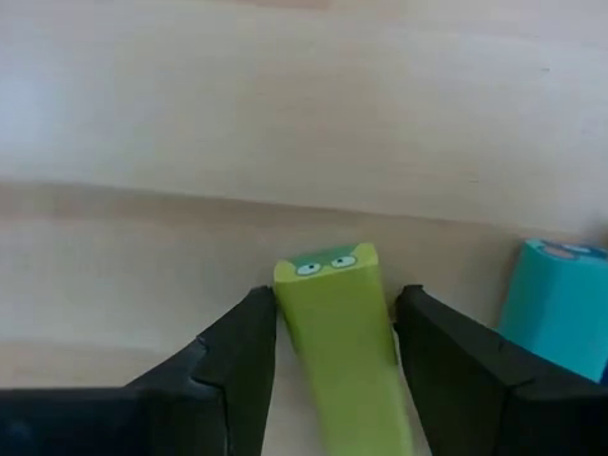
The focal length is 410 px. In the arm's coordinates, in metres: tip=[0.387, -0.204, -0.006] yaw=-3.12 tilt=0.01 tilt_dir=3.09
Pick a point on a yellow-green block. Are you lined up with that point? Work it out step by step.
Yellow-green block: pixel (328, 290)
Going straight down, the gripper lands at: (337, 303)
Gap right in the image ≈ -0.004 m
Gap up in the image ≈ 0.010 m
Image right, in the arm's axes = (cos(yaw), sin(yaw)) = (cos(-3.12), sin(-3.12)) = (-1.000, -0.022)
Image up, in the arm's axes = (-sin(yaw), cos(yaw)) = (0.022, -1.000)
Move = gap right × image right + gap up × image up = -0.004 × (-1.000, -0.022) + 0.010 × (0.022, -1.000) = (0.004, -0.010) m
Target = tip + move = (0.387, -0.204) + (0.004, -0.010) = (0.391, -0.214) m
Distance to move = √(0.004² + (-0.010)²) = 0.011 m
Lined up (within 0.02 m)? 0.011 < 0.02, so yes
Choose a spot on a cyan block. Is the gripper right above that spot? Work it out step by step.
Cyan block: pixel (576, 283)
Going straight down, the gripper lands at: (337, 303)
Gap right in the image ≈ 0.052 m
Gap up in the image ≈ 0.013 m
Image right, in the arm's axes = (cos(yaw), sin(yaw)) = (cos(-3.12), sin(-3.12)) = (-1.000, -0.022)
Image up, in the arm's axes = (-sin(yaw), cos(yaw)) = (0.022, -1.000)
Move = gap right × image right + gap up × image up = 0.052 × (-1.000, -0.022) + 0.013 × (0.022, -1.000) = (-0.052, -0.014) m
Target = tip + move = (0.387, -0.204) + (-0.052, -0.014) = (0.335, -0.218) m
Distance to move = √((-0.052)² + (-0.014)²) = 0.054 m
Lined up (within 0.02 m)? 0.054 ≥ 0.02, so no
